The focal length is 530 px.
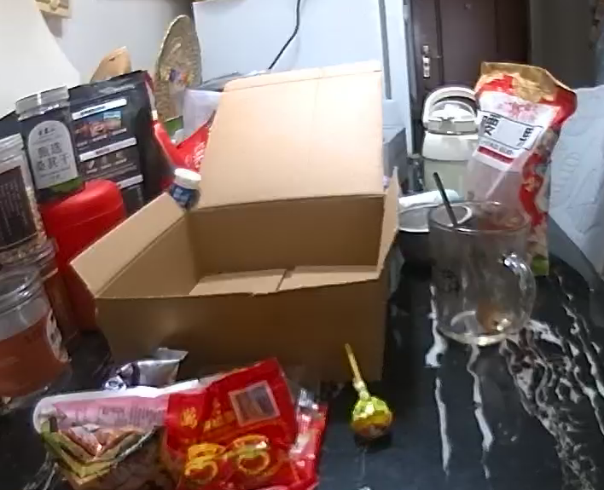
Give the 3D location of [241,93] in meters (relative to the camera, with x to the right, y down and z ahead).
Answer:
(-0.089, -0.224, 0.745)

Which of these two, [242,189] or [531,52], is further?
[531,52]

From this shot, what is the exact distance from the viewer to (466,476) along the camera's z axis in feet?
0.953

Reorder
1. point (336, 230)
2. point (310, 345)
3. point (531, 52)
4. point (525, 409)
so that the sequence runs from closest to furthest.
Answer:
point (525, 409), point (310, 345), point (336, 230), point (531, 52)

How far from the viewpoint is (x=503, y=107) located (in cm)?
56.2

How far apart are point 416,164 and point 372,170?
1.839 feet

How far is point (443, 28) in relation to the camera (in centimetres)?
376.8

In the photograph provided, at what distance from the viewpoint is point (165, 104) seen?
0.906 metres

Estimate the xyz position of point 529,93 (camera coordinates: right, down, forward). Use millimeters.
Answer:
(242, -181, 532)

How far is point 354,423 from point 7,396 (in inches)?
13.16

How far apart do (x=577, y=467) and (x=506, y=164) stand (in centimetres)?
35.2

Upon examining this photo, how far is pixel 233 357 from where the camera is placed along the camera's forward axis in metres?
0.411

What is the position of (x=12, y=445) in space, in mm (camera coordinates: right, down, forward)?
(-256, 155, 381)

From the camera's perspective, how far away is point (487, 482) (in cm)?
28.3

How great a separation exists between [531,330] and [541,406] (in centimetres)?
11.7

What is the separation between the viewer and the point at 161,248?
21.83 inches

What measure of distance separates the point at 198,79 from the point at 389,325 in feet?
2.604

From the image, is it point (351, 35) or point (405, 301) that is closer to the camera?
point (405, 301)

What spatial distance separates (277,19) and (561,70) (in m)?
2.824

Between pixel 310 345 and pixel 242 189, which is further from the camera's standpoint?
pixel 242 189

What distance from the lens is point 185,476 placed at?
274 millimetres

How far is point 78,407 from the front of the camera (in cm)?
32.5

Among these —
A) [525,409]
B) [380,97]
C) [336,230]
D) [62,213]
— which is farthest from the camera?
[380,97]
